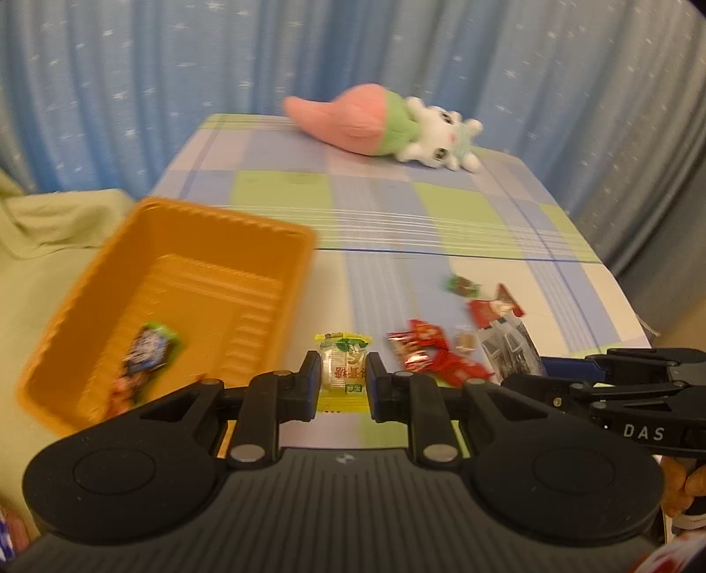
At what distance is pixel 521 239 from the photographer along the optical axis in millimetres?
502

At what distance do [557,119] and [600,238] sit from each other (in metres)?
0.653

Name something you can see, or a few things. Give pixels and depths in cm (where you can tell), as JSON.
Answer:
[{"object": "pale green sofa", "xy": [52, 229]}, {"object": "blue curtain", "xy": [176, 66], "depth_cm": 58.3}, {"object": "checked cloth", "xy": [397, 221], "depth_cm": 46.9}, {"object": "dark blue-green snack packet", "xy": [147, 353], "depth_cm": 25.3}, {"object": "yellow-edged clear candy packet", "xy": [343, 368]}, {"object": "orange tray", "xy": [176, 221], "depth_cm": 33.2}]

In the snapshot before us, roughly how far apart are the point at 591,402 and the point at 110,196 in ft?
3.174

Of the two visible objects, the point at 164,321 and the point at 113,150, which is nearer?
the point at 164,321

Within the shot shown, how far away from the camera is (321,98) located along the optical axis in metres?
0.740

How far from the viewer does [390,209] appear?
48.7cm

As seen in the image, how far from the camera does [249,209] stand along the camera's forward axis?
0.435m

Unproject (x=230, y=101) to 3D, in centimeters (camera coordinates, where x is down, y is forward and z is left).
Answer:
(-42.7, 67.2, 27.4)

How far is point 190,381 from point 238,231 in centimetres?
16.1

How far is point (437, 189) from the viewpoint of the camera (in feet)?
1.816

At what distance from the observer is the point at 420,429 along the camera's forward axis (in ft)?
0.231

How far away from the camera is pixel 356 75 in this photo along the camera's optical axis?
0.719 m

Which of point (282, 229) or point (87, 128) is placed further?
point (87, 128)

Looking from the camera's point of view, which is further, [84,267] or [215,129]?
[84,267]

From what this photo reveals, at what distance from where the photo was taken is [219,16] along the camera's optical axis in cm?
50.5

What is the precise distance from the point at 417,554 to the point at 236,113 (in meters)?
0.841

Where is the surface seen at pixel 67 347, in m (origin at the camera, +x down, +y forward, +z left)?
(0.061, 0.212, 0.248)
